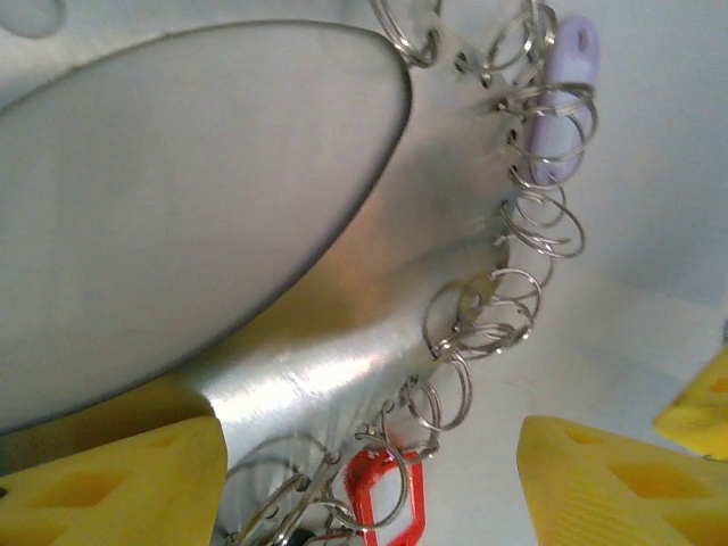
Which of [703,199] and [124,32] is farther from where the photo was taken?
[703,199]

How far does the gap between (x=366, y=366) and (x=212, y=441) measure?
0.040m

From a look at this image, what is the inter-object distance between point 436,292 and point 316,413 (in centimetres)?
4.4

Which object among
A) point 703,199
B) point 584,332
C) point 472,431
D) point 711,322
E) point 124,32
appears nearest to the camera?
point 124,32

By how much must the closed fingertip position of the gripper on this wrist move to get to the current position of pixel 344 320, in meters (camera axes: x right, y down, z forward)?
(-0.006, -0.024, 0.011)

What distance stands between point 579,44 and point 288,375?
0.407 feet

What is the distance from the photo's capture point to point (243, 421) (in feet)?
0.317

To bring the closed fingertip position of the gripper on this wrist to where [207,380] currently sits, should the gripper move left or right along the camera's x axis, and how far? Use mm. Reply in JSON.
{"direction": "left", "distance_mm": 33}

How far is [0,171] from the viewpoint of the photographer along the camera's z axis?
6.6 centimetres

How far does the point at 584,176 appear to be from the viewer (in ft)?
0.490

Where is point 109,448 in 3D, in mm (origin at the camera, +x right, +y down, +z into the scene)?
(-44, 30, 76)

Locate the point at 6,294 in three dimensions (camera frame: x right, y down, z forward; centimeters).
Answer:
(-5.7, 0.3, 7.0)

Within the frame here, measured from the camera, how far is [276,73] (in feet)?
0.277

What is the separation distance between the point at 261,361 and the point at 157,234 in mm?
34

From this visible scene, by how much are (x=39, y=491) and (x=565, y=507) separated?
0.081 metres

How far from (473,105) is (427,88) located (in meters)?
0.016

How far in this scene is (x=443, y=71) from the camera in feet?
0.346

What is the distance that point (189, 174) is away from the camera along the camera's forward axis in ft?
0.265

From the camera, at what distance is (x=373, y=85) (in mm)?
96

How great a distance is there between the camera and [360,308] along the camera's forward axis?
0.107m

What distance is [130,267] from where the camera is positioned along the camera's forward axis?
79 mm

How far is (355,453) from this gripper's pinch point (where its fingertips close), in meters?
0.029

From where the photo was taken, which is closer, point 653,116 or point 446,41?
point 446,41

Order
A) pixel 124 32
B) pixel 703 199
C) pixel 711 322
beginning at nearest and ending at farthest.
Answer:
pixel 124 32 < pixel 703 199 < pixel 711 322

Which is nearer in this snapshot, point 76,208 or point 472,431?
point 76,208

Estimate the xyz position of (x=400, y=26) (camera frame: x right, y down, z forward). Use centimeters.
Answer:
(0.8, -5.3, 9.6)

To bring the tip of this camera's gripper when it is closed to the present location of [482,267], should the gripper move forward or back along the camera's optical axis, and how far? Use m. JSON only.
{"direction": "forward", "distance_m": 0.035}
